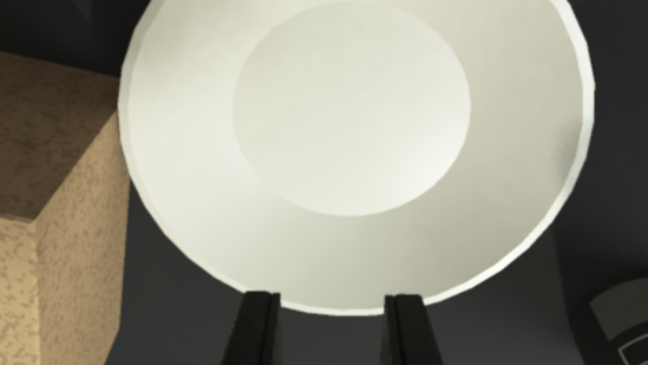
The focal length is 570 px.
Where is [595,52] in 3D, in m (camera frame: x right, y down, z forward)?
(0.086, -0.041, 0.185)

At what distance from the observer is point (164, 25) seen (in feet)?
0.524

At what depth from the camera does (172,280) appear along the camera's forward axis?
241 mm

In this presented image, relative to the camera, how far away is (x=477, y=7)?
16.5 cm

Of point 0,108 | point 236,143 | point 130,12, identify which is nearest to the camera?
point 0,108

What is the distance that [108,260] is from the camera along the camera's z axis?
0.206 metres

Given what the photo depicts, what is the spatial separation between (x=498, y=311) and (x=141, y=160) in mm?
160

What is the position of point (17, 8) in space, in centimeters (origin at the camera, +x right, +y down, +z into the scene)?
(-9.7, -5.5, 17.9)

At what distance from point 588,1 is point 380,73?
0.066 m

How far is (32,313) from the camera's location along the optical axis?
0.463 feet

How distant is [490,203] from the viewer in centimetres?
20.0

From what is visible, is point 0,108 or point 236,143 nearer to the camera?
point 0,108

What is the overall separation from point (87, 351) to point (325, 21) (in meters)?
0.142

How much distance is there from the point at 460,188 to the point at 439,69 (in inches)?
1.76

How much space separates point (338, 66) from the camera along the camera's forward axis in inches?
7.25

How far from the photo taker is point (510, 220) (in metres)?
0.197
